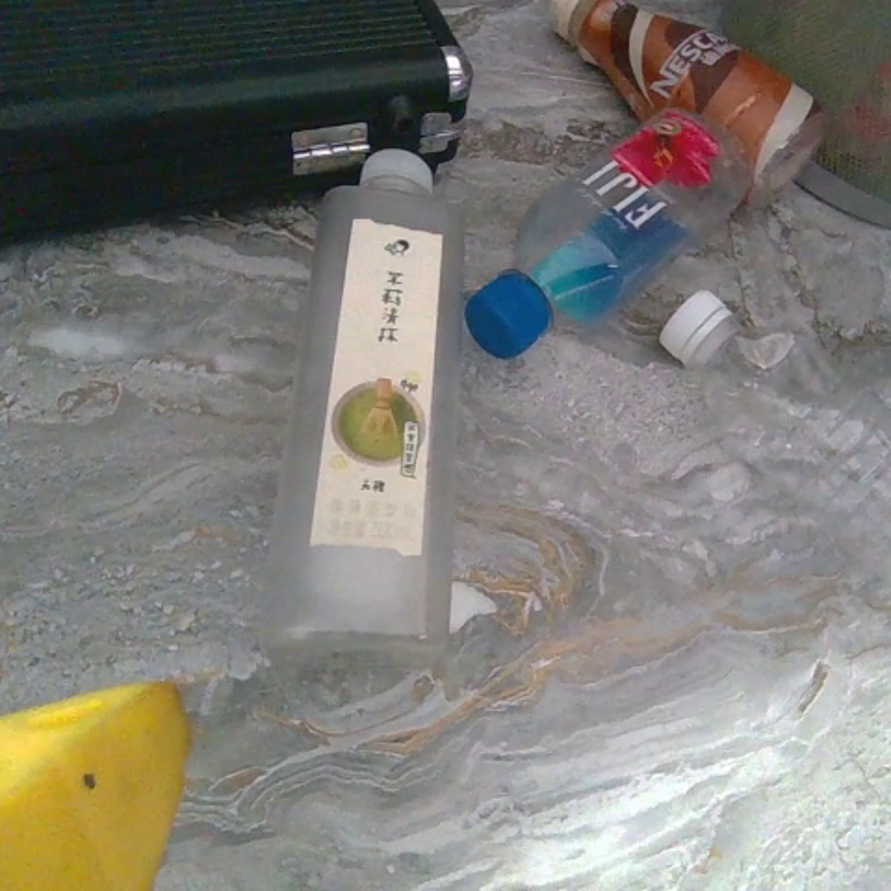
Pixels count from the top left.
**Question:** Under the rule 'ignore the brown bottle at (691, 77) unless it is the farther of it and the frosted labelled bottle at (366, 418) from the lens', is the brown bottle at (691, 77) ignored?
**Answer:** No

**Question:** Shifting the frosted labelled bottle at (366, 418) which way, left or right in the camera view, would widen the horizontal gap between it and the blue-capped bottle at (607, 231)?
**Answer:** Left

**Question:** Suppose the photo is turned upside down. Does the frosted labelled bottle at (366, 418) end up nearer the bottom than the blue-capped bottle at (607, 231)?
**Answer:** No

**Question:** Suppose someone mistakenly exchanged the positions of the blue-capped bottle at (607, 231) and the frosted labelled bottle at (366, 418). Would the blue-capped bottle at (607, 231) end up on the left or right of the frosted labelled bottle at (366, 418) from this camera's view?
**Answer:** Left

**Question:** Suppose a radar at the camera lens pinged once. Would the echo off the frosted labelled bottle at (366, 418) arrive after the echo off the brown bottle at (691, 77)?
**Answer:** No

